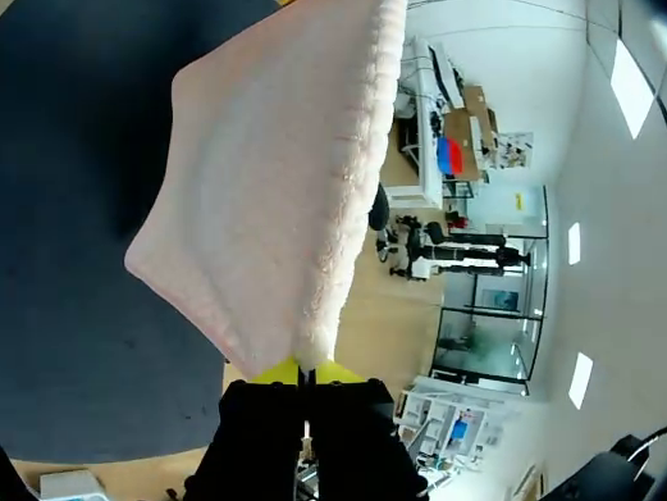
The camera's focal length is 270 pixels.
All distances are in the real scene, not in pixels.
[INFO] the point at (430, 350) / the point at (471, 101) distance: 11.9 ft
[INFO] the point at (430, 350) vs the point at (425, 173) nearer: the point at (425, 173)
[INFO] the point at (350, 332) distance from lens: 7.0 ft
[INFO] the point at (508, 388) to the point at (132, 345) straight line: 14.8 ft
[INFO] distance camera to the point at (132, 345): 1.1 ft
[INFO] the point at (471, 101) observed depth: 7.0 ft
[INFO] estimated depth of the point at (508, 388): 10.1 ft
